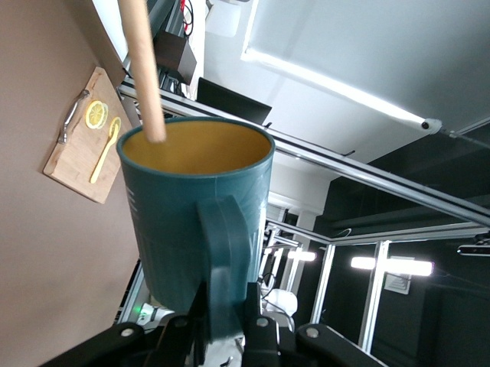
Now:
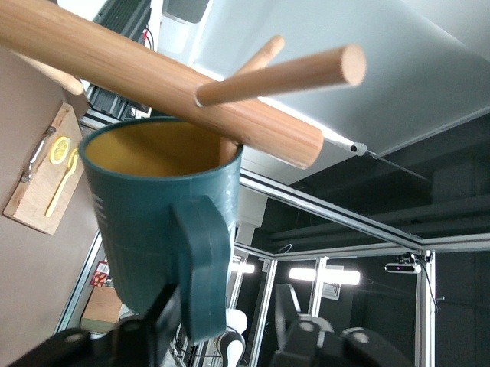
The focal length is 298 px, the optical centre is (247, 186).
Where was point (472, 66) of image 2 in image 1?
out of view
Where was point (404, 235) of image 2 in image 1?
[485, 212]
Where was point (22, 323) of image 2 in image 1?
[84, 286]
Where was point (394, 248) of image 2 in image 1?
[473, 229]
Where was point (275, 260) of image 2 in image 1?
[332, 245]
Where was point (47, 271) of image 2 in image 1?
[103, 241]
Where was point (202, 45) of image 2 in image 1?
[256, 26]
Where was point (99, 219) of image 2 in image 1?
moved
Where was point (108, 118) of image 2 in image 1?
hidden
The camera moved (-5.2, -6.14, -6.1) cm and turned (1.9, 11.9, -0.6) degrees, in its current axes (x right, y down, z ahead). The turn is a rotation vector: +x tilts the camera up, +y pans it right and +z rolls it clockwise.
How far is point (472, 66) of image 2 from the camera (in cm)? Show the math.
Match in image 1: out of view, so can't triangulate
Depth by eye ≈ 218.0 cm
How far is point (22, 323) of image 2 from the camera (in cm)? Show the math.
Match in image 1: (84, 286)
Lens distortion: small
Without the rotation = (84, 286) rotated by (-1.9, -11.9, 0.6) degrees = (-13, 312)
Disparity in x = -13 - 22 = -35 px
Pixels from centre = -13 - 247 = -260 px
Depth = (focal length * move right - pixels from centre * move ahead) / disparity = (298 * (-5.2) - (-260) * (-6.1)) / (-35) = (-1549.6 - 1586) / (-35) = -3135.6 / (-35) = 89.6 cm
